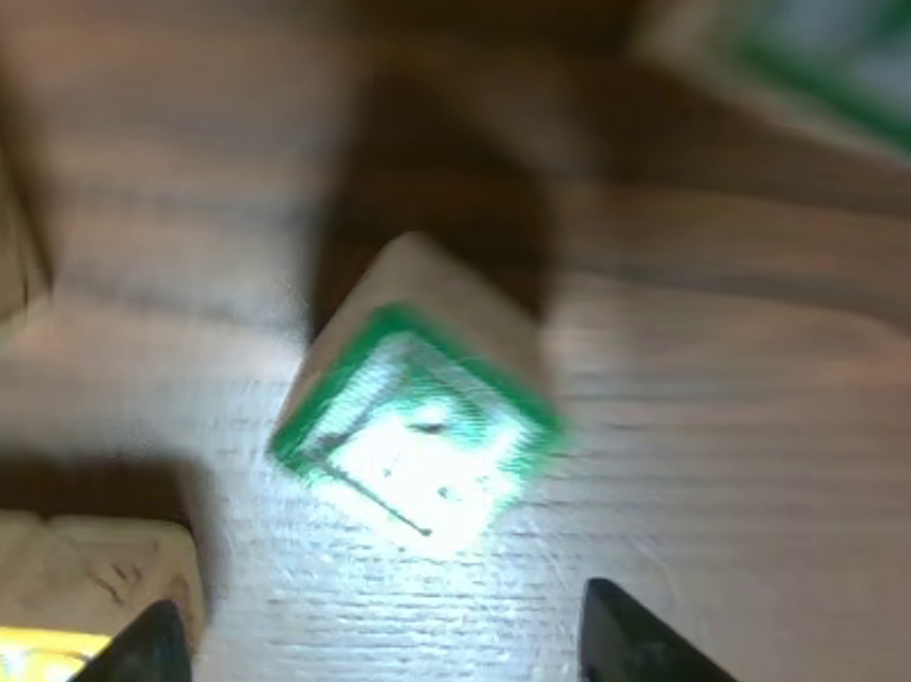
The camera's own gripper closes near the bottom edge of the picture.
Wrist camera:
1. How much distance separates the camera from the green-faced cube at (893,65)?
Depth: 7.1 cm.
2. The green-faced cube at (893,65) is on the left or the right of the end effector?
Right, as far as I can tell.
